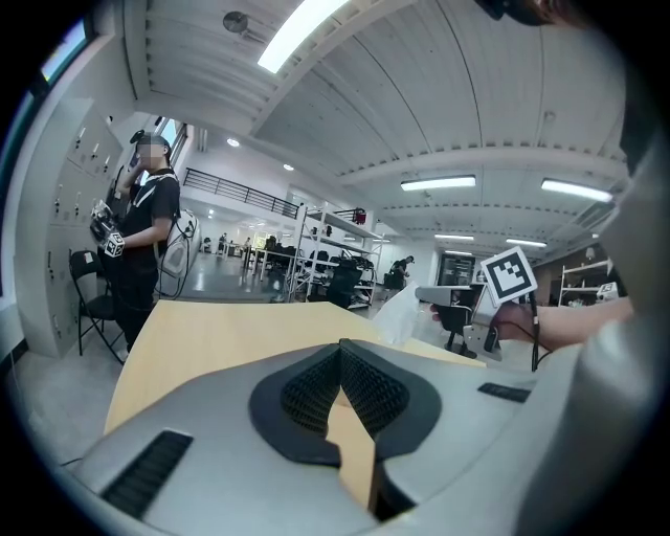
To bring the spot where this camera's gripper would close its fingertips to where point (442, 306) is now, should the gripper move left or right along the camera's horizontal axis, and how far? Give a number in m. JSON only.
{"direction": "right", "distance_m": 0.171}

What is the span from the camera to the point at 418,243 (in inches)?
202.39

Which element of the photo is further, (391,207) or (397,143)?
(391,207)

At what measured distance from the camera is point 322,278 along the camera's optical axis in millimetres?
2614

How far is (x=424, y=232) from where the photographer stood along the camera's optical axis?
497.2 cm

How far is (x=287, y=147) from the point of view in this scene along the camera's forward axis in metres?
2.172

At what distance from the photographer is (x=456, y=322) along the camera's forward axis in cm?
21.9

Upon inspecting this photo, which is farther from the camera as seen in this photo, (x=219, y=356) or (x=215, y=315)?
(x=215, y=315)

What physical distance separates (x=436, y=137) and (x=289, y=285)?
327.0cm

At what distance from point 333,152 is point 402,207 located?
2440mm

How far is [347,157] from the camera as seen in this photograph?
232.9 cm

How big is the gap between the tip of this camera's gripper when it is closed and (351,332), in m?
0.653

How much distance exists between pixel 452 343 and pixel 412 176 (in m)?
3.061

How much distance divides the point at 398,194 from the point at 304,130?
235.5 cm

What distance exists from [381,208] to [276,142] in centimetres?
318.3

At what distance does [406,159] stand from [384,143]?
41.1 centimetres

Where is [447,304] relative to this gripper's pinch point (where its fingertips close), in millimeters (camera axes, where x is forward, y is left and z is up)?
(106, -166, -3)

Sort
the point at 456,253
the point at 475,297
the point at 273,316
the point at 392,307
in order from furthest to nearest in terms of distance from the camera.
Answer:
1. the point at 456,253
2. the point at 273,316
3. the point at 392,307
4. the point at 475,297

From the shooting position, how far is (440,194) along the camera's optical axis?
276.1 centimetres

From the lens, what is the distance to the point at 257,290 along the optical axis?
250.8 cm

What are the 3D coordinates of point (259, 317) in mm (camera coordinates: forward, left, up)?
(637, 340, -218)

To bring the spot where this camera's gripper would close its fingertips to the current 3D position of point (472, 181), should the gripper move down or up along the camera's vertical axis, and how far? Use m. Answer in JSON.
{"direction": "up", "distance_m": 1.227}

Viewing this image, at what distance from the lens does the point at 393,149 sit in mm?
1896

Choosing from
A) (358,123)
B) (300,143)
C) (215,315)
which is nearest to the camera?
(215,315)

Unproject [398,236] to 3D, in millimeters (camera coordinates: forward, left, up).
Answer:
(5486, -2250, 1177)

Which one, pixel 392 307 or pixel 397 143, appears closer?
pixel 392 307

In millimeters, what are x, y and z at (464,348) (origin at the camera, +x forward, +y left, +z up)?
(1797, -1865, -1169)
